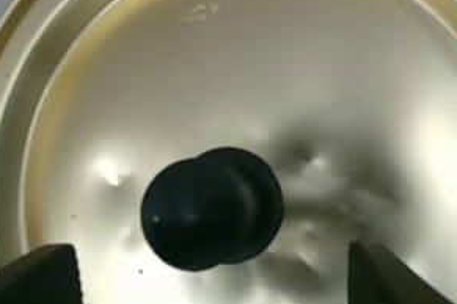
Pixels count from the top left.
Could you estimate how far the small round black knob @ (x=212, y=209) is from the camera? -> approx. 12.9 centimetres
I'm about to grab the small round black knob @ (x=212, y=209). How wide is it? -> approx. 3.4 centimetres
